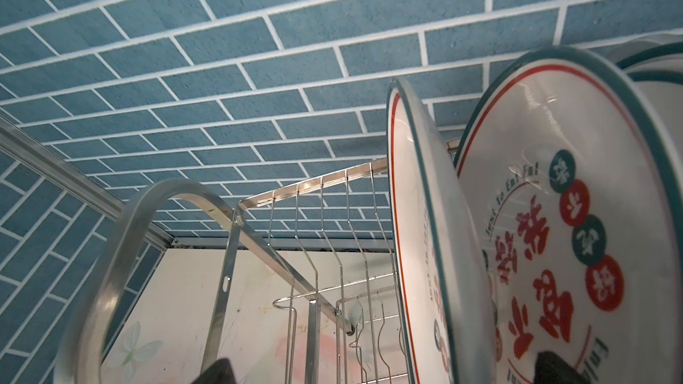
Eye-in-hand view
> Lining up with the red-lettered plate seen at (x=574, y=218) — what's the left/right and up/down move for the gripper?
Needs 0.082 meters right and 0.021 meters up to point at the red-lettered plate seen at (x=574, y=218).
> How far does the TCP still need to travel forward to reach the level of the red-lettered plate seen at (x=574, y=218)?
Roughly 0.050 meters ahead of the tips.
